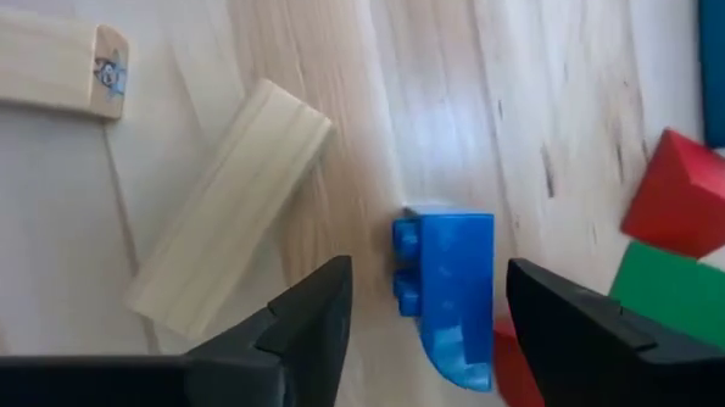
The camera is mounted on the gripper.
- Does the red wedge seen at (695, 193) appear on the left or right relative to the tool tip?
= right
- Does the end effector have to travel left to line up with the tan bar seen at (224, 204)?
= Yes.
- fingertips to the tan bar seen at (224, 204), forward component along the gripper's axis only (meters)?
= 0.009
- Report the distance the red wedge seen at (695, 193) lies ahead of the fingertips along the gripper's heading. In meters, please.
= 0.018
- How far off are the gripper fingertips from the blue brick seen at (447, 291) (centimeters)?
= 1.3
